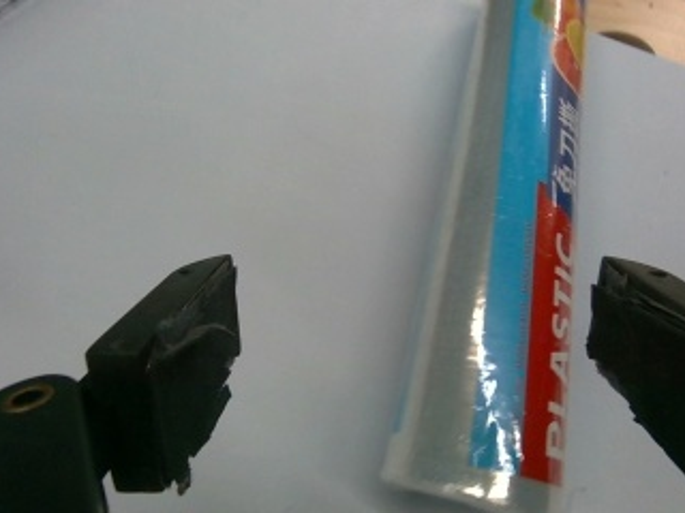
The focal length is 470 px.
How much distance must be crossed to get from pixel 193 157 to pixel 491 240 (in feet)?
0.59

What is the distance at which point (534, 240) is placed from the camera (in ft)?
0.61

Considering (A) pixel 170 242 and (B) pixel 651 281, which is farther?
(A) pixel 170 242

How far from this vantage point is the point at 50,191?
273 millimetres

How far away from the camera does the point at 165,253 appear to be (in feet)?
0.82

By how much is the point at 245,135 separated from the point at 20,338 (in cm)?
15.6

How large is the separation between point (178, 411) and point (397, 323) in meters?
0.16

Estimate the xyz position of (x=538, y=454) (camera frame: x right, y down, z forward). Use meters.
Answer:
(0.067, 0.068, 0.154)

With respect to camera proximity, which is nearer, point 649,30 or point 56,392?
point 56,392

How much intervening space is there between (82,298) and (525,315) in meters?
0.21

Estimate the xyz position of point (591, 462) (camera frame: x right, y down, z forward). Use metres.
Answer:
(0.106, 0.088, 0.190)

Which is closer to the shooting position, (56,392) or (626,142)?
(56,392)

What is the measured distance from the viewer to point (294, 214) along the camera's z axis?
0.838ft

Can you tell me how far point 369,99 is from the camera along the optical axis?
29.1 centimetres

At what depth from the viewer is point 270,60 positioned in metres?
0.31

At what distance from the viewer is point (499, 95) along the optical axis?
22.9 centimetres

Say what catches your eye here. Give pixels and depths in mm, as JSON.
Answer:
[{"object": "box", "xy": [504, 321], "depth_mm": 174}]

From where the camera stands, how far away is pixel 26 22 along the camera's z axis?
1.116ft
